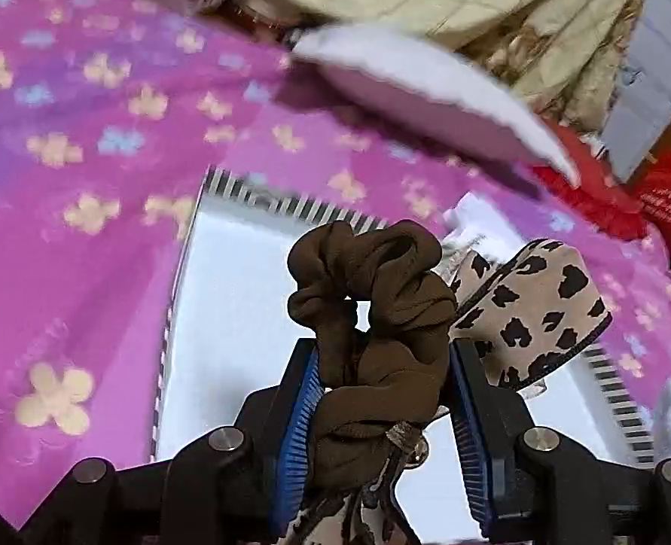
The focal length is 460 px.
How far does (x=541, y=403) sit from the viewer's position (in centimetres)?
31.2

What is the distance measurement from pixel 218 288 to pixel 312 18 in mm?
682

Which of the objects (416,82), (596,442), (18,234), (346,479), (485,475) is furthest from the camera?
(416,82)

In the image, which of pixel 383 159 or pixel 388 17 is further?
pixel 388 17

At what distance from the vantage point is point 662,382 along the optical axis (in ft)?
1.396

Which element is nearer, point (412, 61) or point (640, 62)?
point (412, 61)

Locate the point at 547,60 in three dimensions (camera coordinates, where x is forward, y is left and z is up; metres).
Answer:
(0.911, -0.486, 0.489)

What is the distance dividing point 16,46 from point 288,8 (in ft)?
1.740

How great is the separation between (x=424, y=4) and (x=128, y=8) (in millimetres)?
564

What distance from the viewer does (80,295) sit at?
0.218m

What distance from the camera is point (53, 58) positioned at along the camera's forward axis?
0.356 meters

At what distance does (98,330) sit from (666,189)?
1.454 metres

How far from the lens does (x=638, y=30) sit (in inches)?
37.37

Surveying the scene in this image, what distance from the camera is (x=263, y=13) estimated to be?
2.450ft

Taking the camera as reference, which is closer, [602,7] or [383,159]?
[383,159]

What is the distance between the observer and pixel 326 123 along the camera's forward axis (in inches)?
20.05

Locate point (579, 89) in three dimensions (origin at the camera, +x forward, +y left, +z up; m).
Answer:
(0.946, -0.586, 0.441)

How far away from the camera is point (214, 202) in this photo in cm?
30.8

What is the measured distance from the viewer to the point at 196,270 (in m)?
0.269

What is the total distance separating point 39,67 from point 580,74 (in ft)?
3.583

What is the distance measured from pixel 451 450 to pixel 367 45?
43.9 cm

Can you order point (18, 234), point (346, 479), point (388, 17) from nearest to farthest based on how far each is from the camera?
point (346, 479) < point (18, 234) < point (388, 17)

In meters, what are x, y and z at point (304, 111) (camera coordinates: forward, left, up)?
(0.507, 0.038, 0.182)
